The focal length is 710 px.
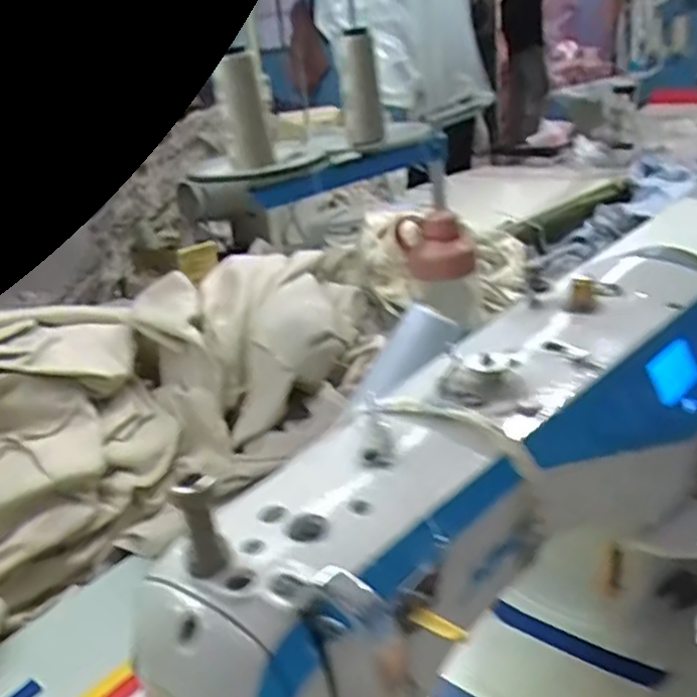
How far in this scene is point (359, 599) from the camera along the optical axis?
22.5 centimetres

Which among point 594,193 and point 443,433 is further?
point 594,193

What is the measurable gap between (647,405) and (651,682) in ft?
0.623

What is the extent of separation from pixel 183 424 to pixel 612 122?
1.773 m

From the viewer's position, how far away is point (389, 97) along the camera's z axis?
75.5cm

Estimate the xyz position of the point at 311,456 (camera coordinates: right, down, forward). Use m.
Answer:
(-0.017, 0.051, 0.332)

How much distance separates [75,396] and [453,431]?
1.686ft

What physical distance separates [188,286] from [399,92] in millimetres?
320

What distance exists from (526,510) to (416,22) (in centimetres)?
55.9

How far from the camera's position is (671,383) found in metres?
0.424

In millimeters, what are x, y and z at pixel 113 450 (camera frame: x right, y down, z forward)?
(-241, 105, 728)

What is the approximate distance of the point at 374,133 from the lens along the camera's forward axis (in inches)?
27.64

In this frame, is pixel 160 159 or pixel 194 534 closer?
pixel 194 534

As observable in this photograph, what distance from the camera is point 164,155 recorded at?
2.330 metres

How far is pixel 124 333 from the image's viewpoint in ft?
2.717

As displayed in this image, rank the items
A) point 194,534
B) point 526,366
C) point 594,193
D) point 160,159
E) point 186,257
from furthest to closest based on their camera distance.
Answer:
1. point 160,159
2. point 594,193
3. point 186,257
4. point 526,366
5. point 194,534

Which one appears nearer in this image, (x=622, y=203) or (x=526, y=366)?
(x=526, y=366)

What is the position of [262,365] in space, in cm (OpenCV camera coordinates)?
(-9.2, 1.8, 76.0)

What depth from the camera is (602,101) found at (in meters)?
2.171

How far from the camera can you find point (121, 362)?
0.807 m

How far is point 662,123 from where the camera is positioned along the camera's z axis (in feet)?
8.064

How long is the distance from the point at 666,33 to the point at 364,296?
4.809 ft

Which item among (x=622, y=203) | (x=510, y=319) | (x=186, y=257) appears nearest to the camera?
(x=510, y=319)
